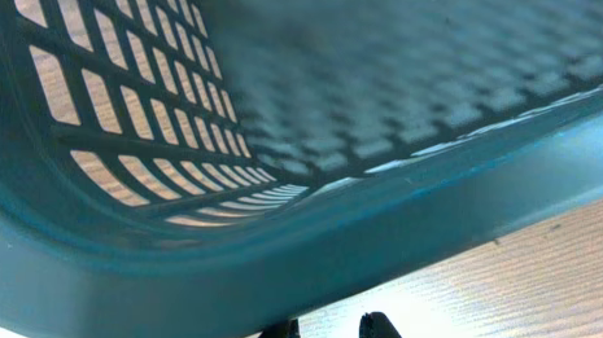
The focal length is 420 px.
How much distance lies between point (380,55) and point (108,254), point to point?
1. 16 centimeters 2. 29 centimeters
2

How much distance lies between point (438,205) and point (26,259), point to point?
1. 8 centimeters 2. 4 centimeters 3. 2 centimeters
1

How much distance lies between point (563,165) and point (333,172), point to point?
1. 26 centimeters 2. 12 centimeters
1

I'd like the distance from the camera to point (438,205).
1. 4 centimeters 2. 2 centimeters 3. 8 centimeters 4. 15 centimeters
3

